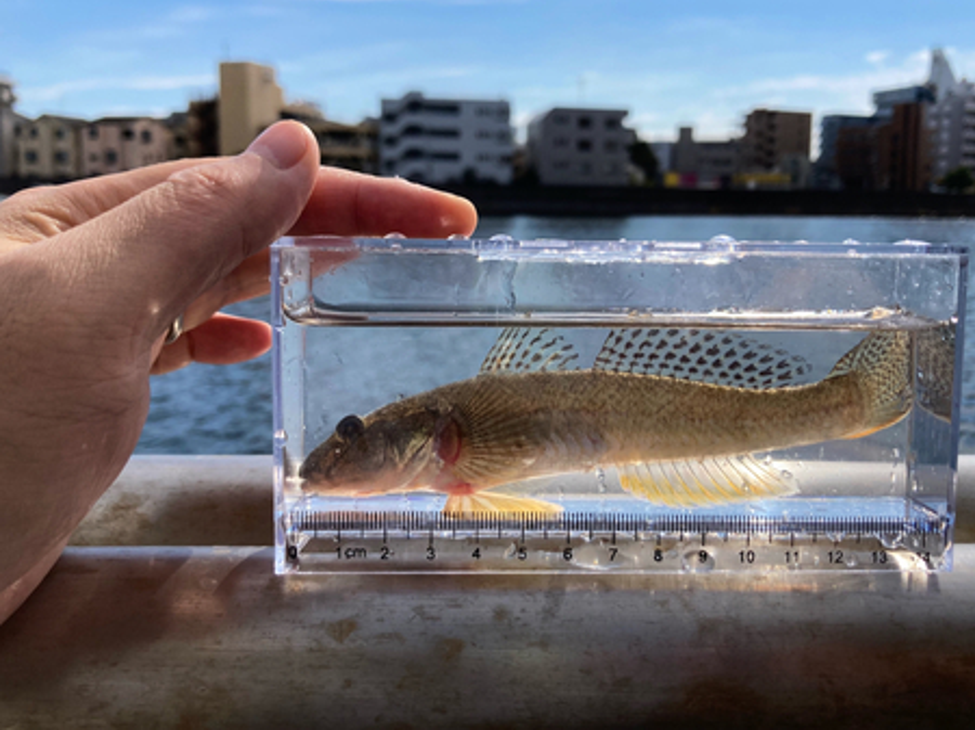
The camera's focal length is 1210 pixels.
Along the camera's viewing axis, the clear acrylic fish case is 0.269 metres out.
The z-distance from the camera to the point at (384, 336) is 0.269 metres.
The point at (306, 328) appears at a camera distance of 0.262 metres.
